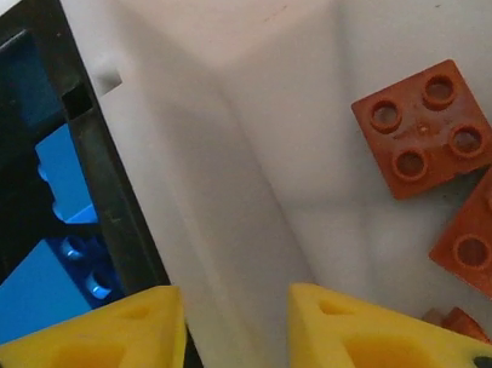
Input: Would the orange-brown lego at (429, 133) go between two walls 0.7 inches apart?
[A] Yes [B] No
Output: B
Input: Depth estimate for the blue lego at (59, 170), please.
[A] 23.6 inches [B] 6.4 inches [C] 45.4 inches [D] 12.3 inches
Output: B
